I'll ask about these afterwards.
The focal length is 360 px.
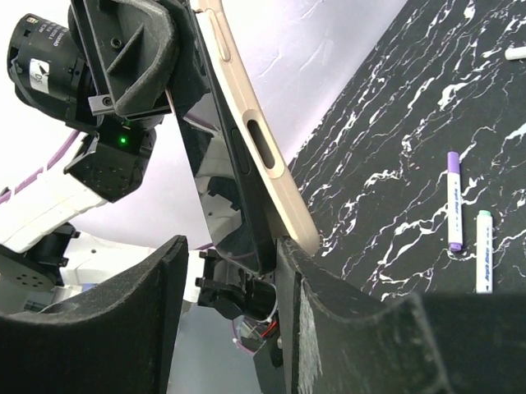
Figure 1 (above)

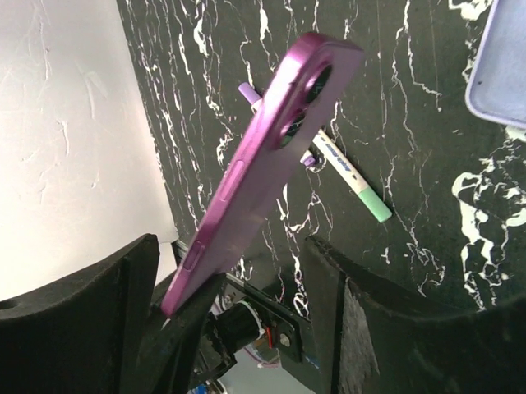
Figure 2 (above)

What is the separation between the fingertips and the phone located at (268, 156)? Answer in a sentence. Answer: Distance from the claw tips to the phone located at (268, 156) is estimated at 4.1 cm.
